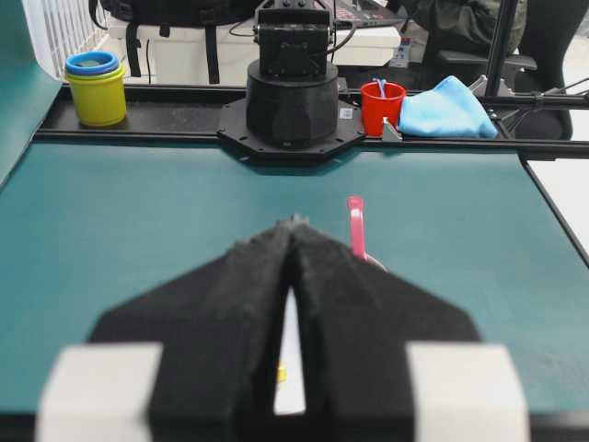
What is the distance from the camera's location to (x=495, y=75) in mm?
1019

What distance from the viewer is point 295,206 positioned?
28.13 inches

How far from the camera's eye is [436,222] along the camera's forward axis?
691mm

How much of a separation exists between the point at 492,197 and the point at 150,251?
428 mm

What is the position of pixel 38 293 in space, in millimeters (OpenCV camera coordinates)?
(-240, 74, 569)

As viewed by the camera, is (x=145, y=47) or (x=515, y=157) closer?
(x=515, y=157)

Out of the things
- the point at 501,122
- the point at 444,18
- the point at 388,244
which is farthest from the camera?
the point at 444,18

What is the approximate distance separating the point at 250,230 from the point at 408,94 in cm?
50.4

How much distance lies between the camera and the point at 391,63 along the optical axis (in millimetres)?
1753

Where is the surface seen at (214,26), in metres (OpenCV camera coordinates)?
(-0.186, -0.515, 1.579)

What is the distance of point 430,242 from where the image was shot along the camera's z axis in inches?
25.78

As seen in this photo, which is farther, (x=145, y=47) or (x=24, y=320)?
(x=145, y=47)

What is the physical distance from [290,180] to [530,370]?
1.260ft

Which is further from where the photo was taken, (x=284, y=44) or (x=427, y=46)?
(x=427, y=46)

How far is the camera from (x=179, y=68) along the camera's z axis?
5.741 ft

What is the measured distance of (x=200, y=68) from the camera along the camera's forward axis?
5.747 ft

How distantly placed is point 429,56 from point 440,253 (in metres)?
1.10

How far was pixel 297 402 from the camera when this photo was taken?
45.5 cm

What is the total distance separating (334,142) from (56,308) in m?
0.44

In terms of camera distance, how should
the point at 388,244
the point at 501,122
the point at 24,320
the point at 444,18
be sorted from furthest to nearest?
the point at 444,18, the point at 501,122, the point at 388,244, the point at 24,320

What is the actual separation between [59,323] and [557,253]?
1.708 ft

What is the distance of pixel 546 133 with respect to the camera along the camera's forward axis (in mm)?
1456

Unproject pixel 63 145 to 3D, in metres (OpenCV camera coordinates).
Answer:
(-0.319, -0.103, 0.845)
